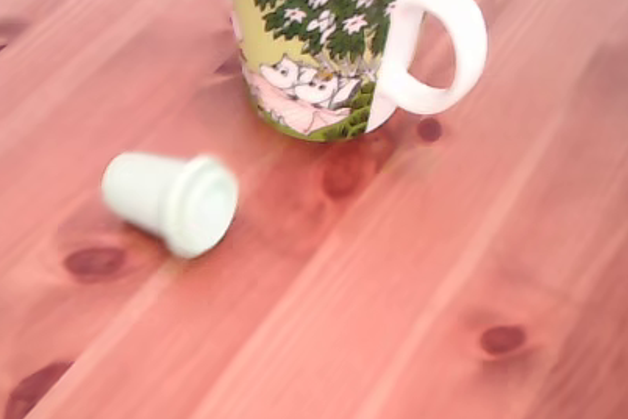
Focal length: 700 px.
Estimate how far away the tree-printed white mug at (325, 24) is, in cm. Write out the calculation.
Physical span ≈ 8.7 cm
Edge pixels: (237, 37), (475, 3)
Apparent span = √((475 - 237)² + (37 - 3)²) = 240 px
Distance = focal length · physical span / apparent span = 700 · 8.7 / 240 = 25.4 cm
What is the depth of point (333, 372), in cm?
24.3
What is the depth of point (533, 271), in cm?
26.1
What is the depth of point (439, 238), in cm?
27.0
